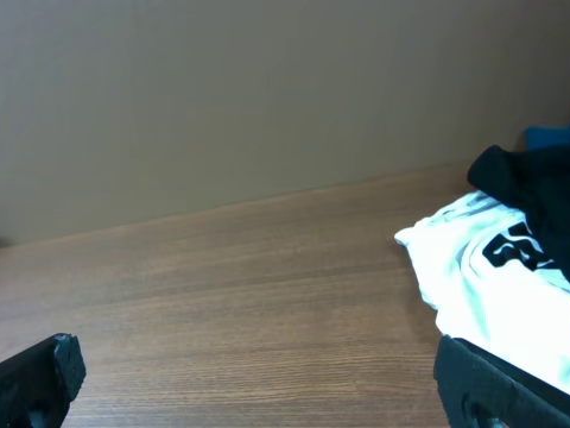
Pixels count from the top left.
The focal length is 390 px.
Input: In order to align with the white tee near <508, 307>, should the arm translate left or right?
Output: The answer is right.
Input: How far ahead along the tool axis is the white tee near <508, 307> from the TCP? (in inches)
Output: Roughly 6.7 inches ahead of the tips.
